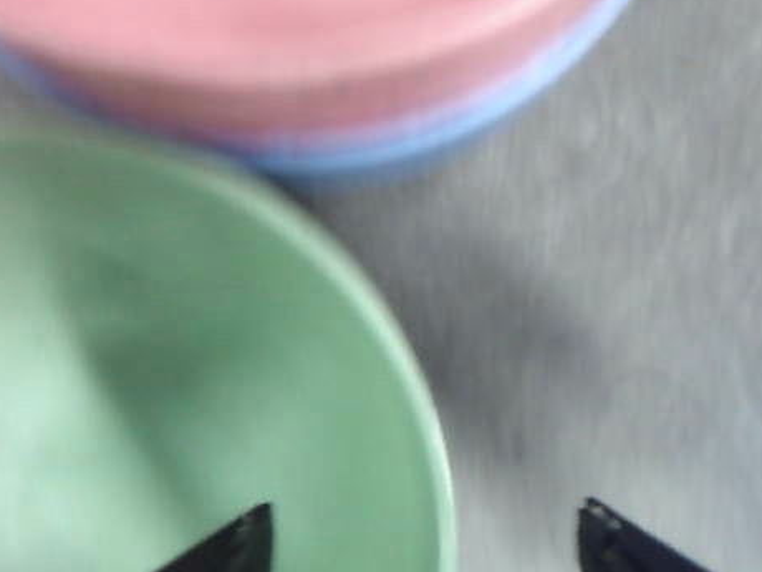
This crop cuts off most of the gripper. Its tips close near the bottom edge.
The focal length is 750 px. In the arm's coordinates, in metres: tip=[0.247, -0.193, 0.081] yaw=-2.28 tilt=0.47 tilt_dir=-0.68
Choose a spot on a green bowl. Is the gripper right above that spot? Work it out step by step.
Green bowl: pixel (138, 352)
Going straight down, the gripper lands at: (435, 550)
Error right in the image ≈ -0.076 m
Error up in the image ≈ 0.044 m
Image right, in the arm's axes = (cos(yaw), sin(yaw)) = (cos(-2.28), sin(-2.28)) = (-0.651, -0.759)
Image up, in the arm's axes = (-sin(yaw), cos(yaw)) = (0.759, -0.651)
Move = error right * image right + error up * image up = -0.076 * (-0.651, -0.759) + 0.044 * (0.759, -0.651) = (0.083, 0.029) m
Target = tip + move = (0.247, -0.193) + (0.083, 0.029) = (0.330, -0.164) m
Distance to move = sqrt(0.083^2 + 0.029^2) = 0.088 m
Lined up (within 0.02 m)? 0.088 >= 0.02, so no
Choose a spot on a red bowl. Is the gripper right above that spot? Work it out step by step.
Red bowl: pixel (255, 57)
Going straight down, the gripper lands at: (435, 550)
Error right in the image ≈ -0.025 m
Error up in the image ≈ 0.074 m
Image right, in the arm's axes = (cos(yaw), sin(yaw)) = (cos(-2.28), sin(-2.28)) = (-0.651, -0.759)
Image up, in the arm's axes = (-sin(yaw), cos(yaw)) = (0.759, -0.651)
Move = error right * image right + error up * image up = -0.025 * (-0.651, -0.759) + 0.074 * (0.759, -0.651) = (0.072, -0.029) m
Target = tip + move = (0.247, -0.193) + (0.072, -0.029) = (0.319, -0.222) m
Distance to move = sqrt(0.072^2 + (-0.029)^2) = 0.078 m
Lined up (within 0.02 m)? 0.078 >= 0.02, so no
